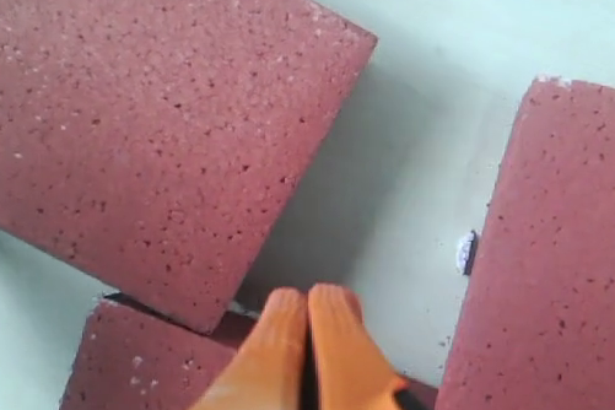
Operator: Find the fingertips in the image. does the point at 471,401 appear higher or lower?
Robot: Lower.
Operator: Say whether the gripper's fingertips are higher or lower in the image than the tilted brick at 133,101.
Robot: Lower.
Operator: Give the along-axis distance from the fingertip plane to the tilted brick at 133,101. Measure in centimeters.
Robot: ~8.9 centimeters.
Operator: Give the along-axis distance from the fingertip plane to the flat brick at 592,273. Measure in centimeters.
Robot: ~6.1 centimeters.
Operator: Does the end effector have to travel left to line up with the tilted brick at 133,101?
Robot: Yes.
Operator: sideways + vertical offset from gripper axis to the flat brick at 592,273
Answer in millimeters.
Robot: Right by 86 millimeters, down by 22 millimeters.
